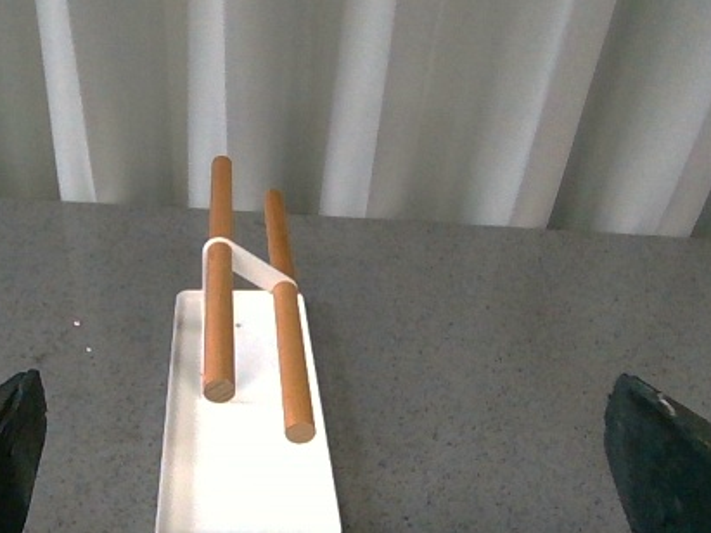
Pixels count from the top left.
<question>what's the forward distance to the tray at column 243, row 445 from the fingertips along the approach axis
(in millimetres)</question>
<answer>259 millimetres.</answer>
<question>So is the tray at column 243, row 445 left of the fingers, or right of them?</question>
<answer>Left.</answer>
